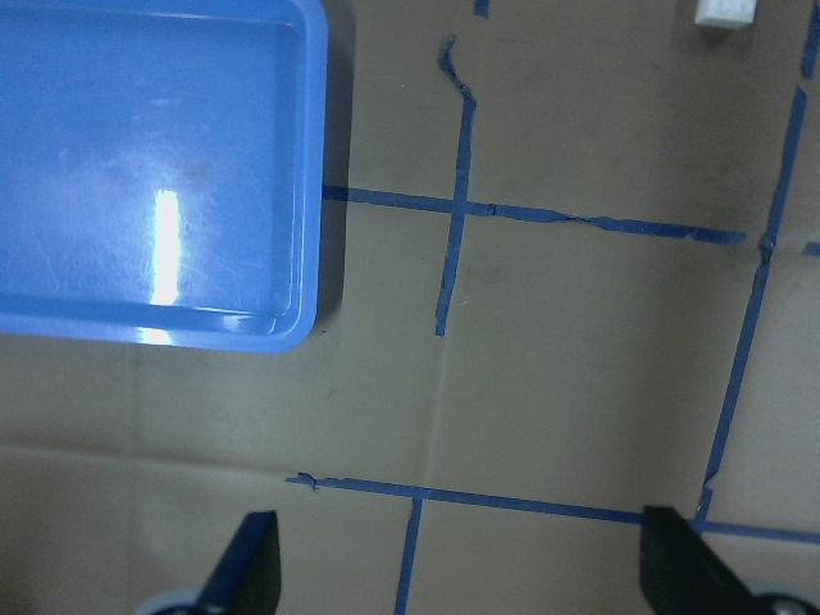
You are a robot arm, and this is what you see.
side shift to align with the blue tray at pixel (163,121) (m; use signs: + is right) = -0.198
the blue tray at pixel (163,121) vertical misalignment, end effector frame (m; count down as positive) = -0.164
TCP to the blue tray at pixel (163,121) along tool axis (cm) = 30.1
